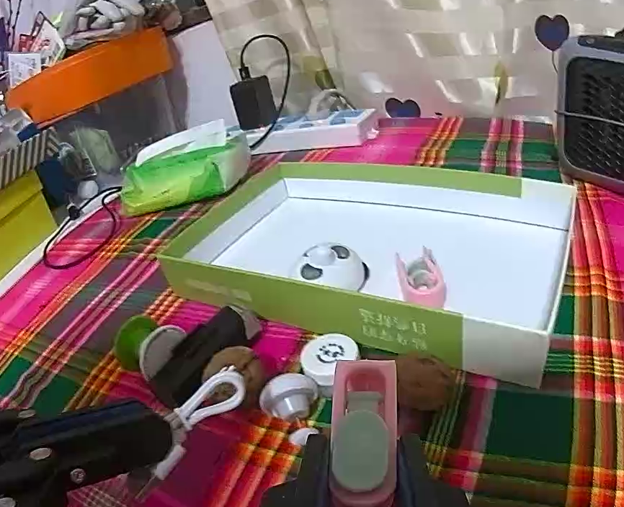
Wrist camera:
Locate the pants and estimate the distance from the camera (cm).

Not in this picture

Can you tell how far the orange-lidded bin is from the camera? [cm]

52.0 centimetres

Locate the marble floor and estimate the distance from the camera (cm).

Marble floor not found

